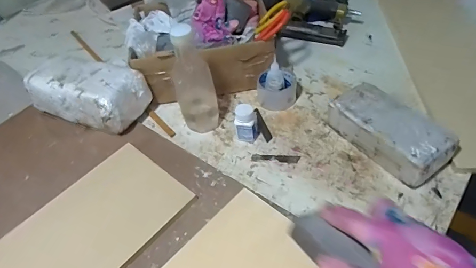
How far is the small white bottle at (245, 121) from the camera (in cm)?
66.0
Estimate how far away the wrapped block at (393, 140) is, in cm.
61.8
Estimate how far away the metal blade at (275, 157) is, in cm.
64.8
